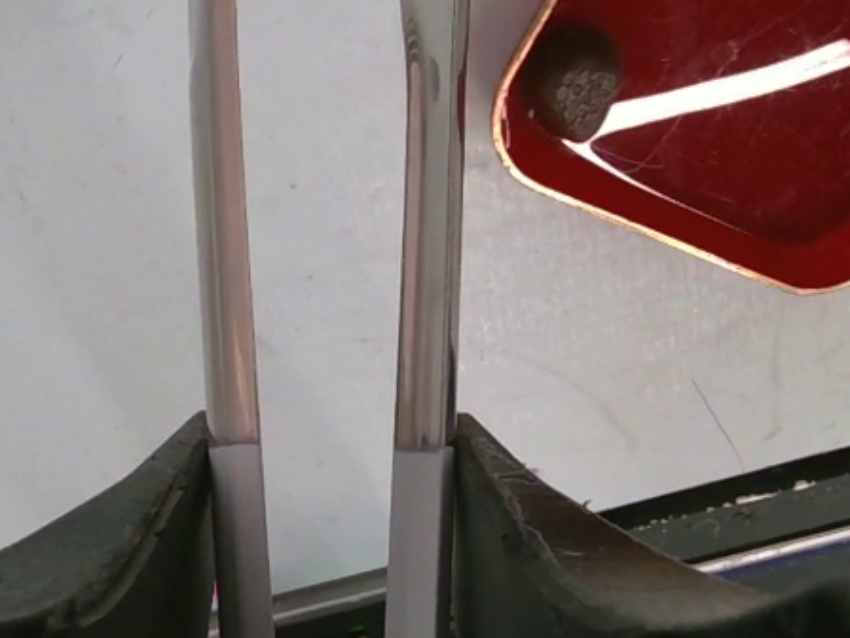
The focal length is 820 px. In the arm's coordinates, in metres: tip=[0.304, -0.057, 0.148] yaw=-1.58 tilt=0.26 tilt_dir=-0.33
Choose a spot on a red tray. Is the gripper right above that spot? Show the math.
Red tray: pixel (818, 23)
Where the gripper would land: (301, 125)
Gap right in the picture ≈ 0.165 m
Gap up in the picture ≈ 0.029 m
Picture right, in the arm's axes = (cos(yaw), sin(yaw)) = (cos(-1.58), sin(-1.58)) = (-0.009, -1.000)
Picture up, in the arm's axes = (-sin(yaw), cos(yaw)) = (1.000, -0.009)
Move = gap right × picture right + gap up × picture up = 0.165 × (-0.009, -1.000) + 0.029 × (1.000, -0.009) = (0.028, -0.165) m
Target = tip + move = (0.304, -0.057) + (0.028, -0.165) = (0.332, -0.222) m
Length of the move = √(0.028² + (-0.165)²) = 0.167 m
Lined up (within 0.02 m)? 0.167 ≥ 0.02, so no
